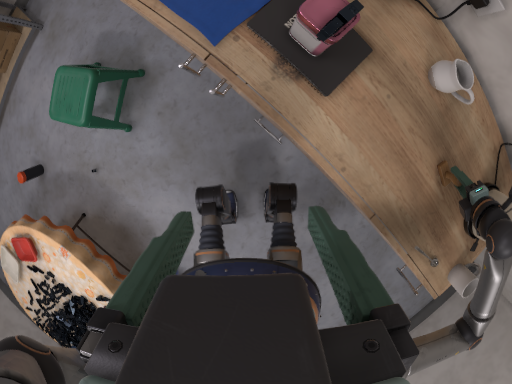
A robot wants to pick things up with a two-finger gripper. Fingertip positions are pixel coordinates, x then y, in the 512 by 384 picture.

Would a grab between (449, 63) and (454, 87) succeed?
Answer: No

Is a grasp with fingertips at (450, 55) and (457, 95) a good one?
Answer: Yes

